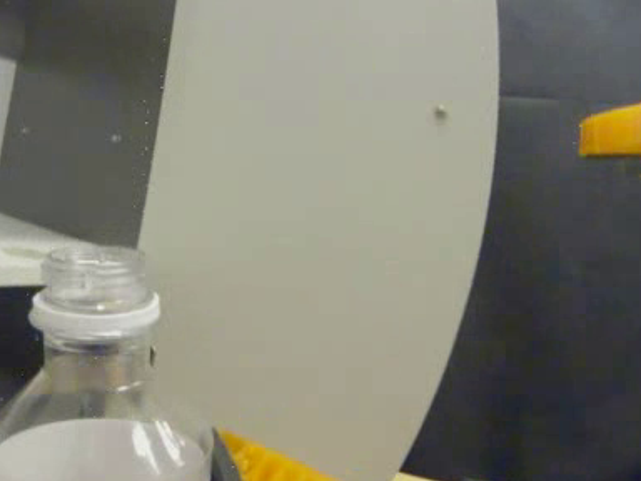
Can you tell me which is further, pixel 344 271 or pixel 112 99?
pixel 112 99

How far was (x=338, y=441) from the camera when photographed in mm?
357

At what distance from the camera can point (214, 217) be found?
0.400 m

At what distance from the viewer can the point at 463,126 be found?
324mm

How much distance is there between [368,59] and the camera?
0.347 m

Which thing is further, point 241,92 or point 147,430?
point 241,92

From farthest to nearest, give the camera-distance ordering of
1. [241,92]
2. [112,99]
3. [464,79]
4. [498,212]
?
[498,212], [112,99], [241,92], [464,79]

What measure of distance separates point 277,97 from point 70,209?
0.839 feet

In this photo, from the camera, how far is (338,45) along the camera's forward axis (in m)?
0.355

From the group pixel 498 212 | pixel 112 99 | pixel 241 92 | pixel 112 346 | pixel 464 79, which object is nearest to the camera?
pixel 112 346

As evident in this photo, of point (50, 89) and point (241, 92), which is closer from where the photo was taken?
point (241, 92)

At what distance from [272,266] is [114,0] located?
34.0cm

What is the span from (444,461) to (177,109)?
1.262m

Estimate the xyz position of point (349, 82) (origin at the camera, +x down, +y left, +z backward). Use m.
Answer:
(-0.118, -0.025, -0.354)

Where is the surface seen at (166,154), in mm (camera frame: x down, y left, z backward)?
(-80, 126, -419)

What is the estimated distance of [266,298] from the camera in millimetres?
381

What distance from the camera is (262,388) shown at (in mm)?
380

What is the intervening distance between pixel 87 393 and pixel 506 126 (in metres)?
1.187

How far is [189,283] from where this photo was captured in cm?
40.8

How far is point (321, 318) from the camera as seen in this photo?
36.4 centimetres

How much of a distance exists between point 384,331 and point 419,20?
0.225 metres

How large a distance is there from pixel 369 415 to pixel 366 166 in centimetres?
18.5

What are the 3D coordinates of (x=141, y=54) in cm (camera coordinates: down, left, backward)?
(-19.3, 15.5, -43.8)
